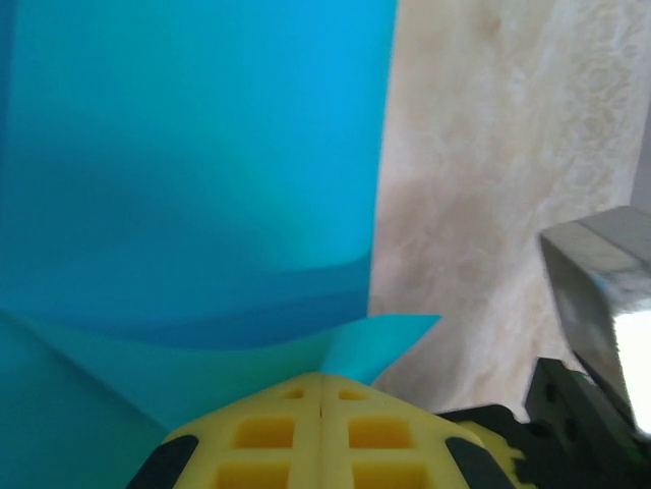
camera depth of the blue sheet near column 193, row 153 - 7.8 cm
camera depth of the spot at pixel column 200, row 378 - 7.7 cm
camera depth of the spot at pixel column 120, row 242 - 7.1 cm
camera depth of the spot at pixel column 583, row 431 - 10.0 cm
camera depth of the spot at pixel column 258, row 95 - 8.5 cm
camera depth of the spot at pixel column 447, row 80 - 13.6 cm
